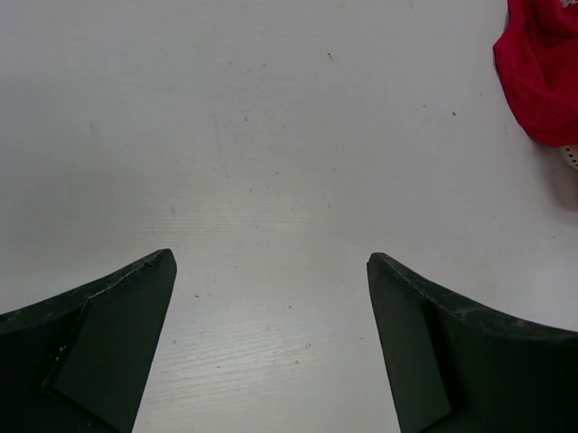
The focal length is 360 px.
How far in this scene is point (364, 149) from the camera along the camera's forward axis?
0.422 metres

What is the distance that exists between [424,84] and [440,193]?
15.0cm

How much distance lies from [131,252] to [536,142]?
2.038 ft

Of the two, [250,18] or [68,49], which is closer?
[68,49]

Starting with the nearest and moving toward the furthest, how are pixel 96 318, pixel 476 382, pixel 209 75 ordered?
pixel 476 382, pixel 96 318, pixel 209 75

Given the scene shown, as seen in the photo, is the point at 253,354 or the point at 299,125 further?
the point at 299,125

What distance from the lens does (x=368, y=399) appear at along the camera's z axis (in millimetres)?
385

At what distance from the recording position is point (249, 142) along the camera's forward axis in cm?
36.2

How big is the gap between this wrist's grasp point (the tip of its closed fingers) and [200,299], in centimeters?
19.6

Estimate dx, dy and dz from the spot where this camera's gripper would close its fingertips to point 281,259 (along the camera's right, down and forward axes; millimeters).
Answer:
(4, 23, 213)

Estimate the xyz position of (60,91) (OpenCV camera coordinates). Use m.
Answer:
(-0.187, -0.109, 0.297)

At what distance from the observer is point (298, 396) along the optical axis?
0.352 metres

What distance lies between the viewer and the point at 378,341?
1.307ft

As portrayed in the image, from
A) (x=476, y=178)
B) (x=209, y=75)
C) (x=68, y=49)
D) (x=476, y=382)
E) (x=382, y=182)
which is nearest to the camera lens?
(x=476, y=382)

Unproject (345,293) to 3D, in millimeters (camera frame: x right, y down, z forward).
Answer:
(69, 81, 388)

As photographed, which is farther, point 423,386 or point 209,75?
point 209,75

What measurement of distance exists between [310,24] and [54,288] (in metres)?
0.378

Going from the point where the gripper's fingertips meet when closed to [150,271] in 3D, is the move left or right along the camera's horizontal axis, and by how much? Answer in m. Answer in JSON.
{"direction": "left", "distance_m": 0.042}

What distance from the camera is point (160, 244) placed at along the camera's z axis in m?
0.316

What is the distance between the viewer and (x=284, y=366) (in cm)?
35.0

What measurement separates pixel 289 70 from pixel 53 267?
0.300 m

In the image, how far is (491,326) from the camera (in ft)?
0.234

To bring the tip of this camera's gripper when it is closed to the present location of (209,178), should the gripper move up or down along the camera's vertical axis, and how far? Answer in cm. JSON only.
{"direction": "up", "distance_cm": 5.7}

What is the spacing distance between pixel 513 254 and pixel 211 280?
442mm

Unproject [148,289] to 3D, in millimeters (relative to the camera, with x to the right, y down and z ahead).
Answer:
(-47, 25, 125)

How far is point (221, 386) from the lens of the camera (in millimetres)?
323

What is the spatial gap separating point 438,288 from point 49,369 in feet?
0.324
